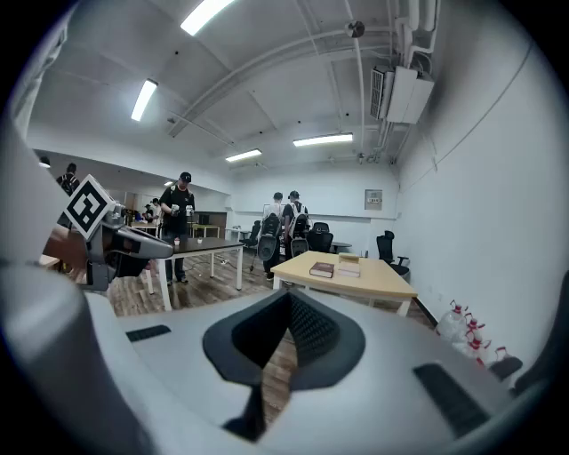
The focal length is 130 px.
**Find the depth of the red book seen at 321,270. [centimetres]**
approximately 89.2 cm

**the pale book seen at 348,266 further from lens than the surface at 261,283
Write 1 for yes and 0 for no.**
0

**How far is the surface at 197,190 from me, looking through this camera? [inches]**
approximately 241.1 in

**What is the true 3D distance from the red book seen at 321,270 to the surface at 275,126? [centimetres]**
approximately 321.3 cm

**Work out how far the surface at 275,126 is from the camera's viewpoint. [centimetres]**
approximately 271.1 cm

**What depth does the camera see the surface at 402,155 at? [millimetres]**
approximately 2430 mm

